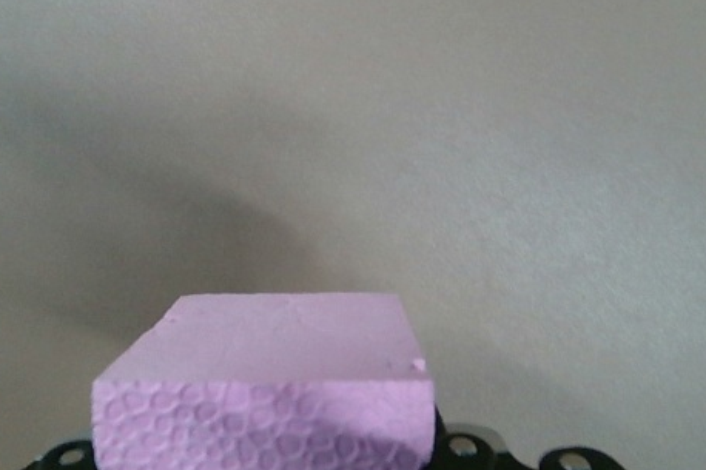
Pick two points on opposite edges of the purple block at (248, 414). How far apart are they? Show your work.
True size ≈ 6.0 cm
Edges: (93, 414), (433, 414)
Size in pixels = 433 - 93 = 340 px
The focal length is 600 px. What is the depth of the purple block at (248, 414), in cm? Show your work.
Distance from the camera = focal length × true size / size in pixels = 600 × 6.0 / 340 = 10.6 cm
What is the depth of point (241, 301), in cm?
16.5
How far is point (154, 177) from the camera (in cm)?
26.1
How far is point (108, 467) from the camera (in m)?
0.107
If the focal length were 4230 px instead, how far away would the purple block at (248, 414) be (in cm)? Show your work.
Distance from the camera = focal length × true size / size in pixels = 4230 × 6.0 / 340 = 74.6 cm
